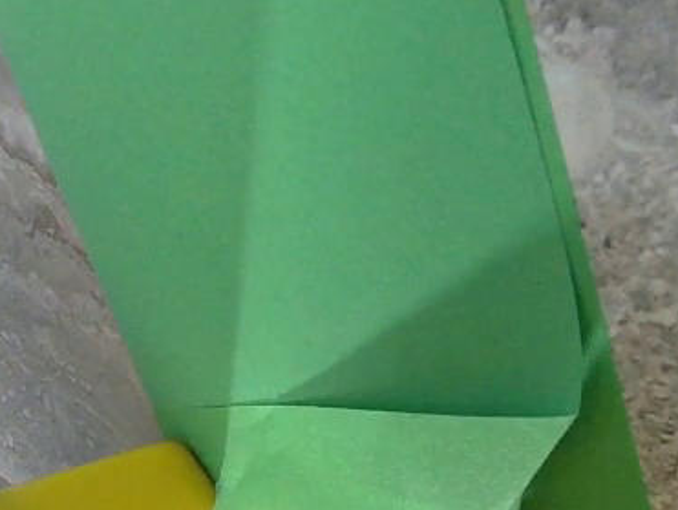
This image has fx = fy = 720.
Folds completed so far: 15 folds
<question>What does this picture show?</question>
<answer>A close-up of folded green paper lying on a mottled grey, stone-like surface, with a rounded yellow object at the lower left.</answer>
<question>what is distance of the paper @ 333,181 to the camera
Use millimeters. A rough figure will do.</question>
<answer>About 92 mm</answer>
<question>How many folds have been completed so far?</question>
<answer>15 folds have been completed so far.</answer>
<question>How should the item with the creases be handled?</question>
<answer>Grip it gently so that it doesn't tear or get crumpled further.</answer>
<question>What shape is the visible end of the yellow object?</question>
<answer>It has a blunt end with a rounded corner.</answer>
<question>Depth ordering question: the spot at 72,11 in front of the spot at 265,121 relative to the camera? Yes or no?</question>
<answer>No</answer>
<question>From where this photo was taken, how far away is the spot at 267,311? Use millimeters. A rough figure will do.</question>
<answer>About 110 mm</answer>
